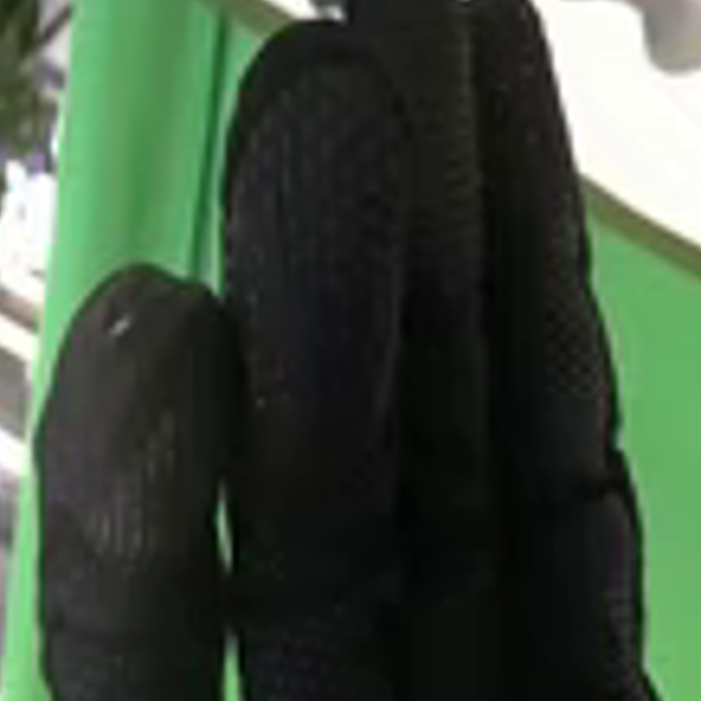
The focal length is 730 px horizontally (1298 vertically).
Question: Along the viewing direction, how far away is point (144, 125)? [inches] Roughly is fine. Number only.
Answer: 49

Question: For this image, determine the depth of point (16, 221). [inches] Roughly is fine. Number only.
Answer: 122

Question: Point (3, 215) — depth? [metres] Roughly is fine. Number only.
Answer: 2.97

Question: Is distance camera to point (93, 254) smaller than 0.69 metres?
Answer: No

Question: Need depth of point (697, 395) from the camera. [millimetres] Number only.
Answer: 1078

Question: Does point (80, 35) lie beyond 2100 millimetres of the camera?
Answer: No

